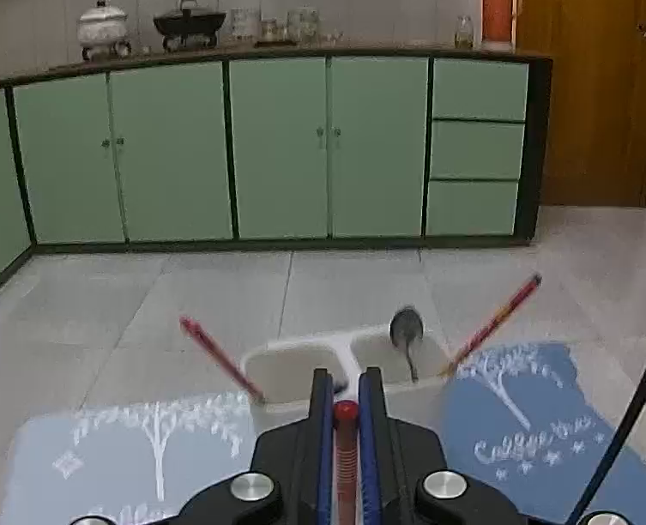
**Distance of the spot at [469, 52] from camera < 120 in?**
Yep

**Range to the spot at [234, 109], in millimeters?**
Somewhere near 1858 mm.

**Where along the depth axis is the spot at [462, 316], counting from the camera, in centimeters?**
Its depth is about 162.8 cm.

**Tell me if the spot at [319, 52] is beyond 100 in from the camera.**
Nope

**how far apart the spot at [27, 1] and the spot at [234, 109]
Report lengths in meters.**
I'd say 1.433 m.

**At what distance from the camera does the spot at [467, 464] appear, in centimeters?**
Estimated at 43.1 cm.

